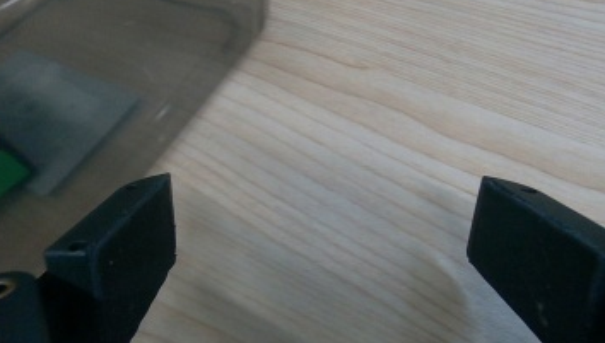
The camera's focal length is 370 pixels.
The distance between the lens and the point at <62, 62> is 6 in.
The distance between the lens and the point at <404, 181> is 5 in.
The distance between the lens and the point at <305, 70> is 6 in.
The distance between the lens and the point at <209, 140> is 5 in.
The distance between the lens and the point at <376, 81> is 6 in.
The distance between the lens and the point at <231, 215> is 5 in.
